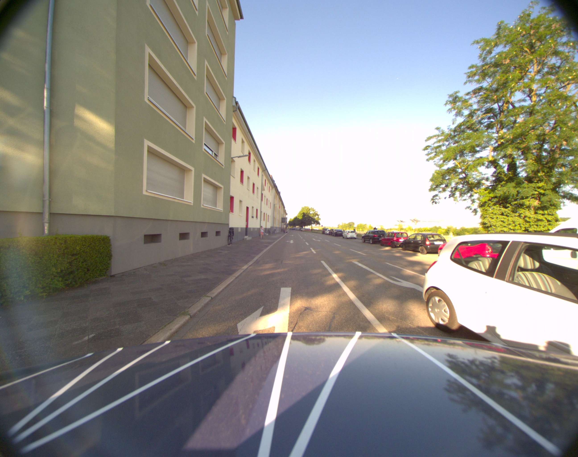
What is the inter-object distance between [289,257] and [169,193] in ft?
20.9

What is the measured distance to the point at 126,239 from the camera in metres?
5.87

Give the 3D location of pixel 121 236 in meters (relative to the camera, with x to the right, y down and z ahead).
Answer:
(-4.72, 0.15, 5.67)

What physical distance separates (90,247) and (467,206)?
2564 centimetres

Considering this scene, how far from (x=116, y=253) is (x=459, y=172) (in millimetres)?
21668

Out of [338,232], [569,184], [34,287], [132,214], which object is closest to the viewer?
[34,287]

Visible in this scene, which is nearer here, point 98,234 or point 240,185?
point 98,234

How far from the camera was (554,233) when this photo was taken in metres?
6.64

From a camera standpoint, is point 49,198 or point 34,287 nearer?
point 34,287

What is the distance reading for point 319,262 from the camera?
9.41m

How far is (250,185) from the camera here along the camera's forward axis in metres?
23.0

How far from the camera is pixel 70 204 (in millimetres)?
4844

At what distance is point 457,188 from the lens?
19.0m

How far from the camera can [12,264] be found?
3.31 meters

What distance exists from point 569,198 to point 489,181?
15.9ft

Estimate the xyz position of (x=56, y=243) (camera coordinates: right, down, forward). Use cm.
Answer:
(-504, 27, 437)

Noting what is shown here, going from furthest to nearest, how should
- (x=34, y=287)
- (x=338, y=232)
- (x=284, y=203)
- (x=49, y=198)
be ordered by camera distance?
1. (x=284, y=203)
2. (x=338, y=232)
3. (x=49, y=198)
4. (x=34, y=287)

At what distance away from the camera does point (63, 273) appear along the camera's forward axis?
405cm

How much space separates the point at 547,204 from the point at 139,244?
21.7 m

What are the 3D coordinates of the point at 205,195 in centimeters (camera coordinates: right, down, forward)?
(-486, -203, 1169)

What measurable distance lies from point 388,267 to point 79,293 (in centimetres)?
996

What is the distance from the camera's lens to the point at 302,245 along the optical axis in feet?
60.5
